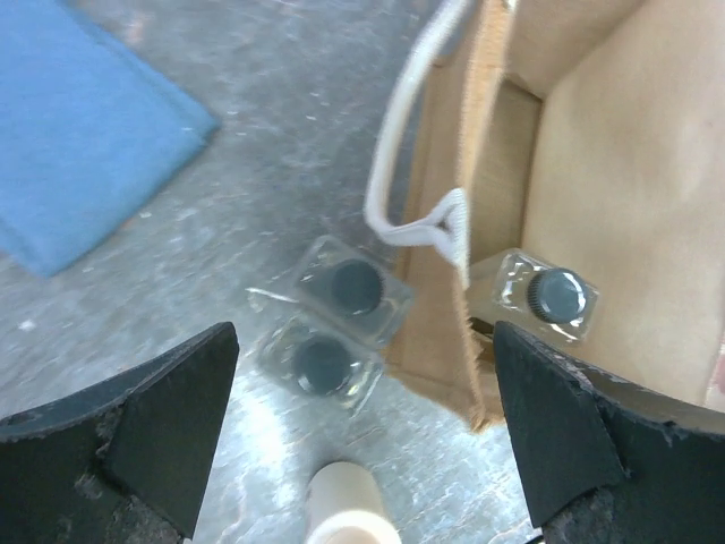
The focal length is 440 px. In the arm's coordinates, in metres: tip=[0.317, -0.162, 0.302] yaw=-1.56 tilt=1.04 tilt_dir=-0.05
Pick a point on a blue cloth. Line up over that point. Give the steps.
Blue cloth: pixel (96, 129)
Going straight down, the gripper lands at: (344, 335)
Offset right in the picture: about -0.222 m
Offset up in the picture: about 0.189 m
Picture right, in the arm's axes = (cos(yaw), sin(yaw)) = (cos(-1.56), sin(-1.56)) = (0.011, -1.000)
Picture up, in the arm's axes = (-sin(yaw), cos(yaw)) = (1.000, 0.011)
Move = offset right * picture right + offset up * picture up = -0.222 * (0.011, -1.000) + 0.189 * (1.000, 0.011) = (0.187, 0.224) m
Goal = tip + move = (0.317, -0.162) + (0.187, 0.224) = (0.504, 0.062) m
Length of the move = sqrt(0.187^2 + 0.224^2) = 0.292 m
Lined up before the move (within 0.02 m)? 0.292 >= 0.02, so no
